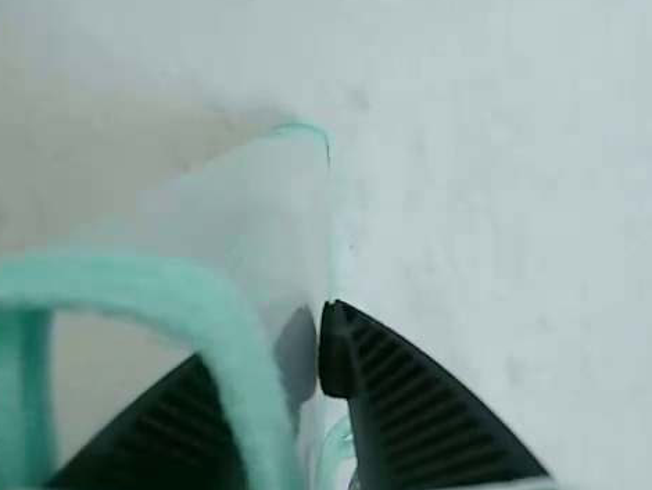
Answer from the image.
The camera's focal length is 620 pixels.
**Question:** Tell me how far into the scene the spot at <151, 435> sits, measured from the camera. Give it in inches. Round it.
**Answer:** 4 inches

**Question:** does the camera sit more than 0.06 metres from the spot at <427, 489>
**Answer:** yes

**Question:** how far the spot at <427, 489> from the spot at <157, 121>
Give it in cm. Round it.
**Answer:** 23 centimetres

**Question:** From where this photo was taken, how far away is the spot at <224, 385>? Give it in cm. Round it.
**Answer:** 11 centimetres

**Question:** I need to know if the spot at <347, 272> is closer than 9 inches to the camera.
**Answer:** no

